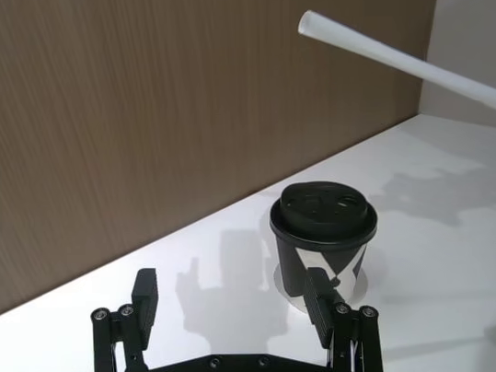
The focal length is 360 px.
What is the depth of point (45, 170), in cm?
35.5
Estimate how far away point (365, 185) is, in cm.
52.3
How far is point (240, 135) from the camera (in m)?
0.491
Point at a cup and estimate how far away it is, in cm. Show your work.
Location: (322, 221)
Endpoints: (276, 237), (367, 242)
Apparent span = √((367 - 276)² + (242 - 237)²) = 91 px
Actual span ≈ 6.9 cm
Depth = focal length · actual span / apparent span = 360 · 6.9 / 91 = 27.3 cm
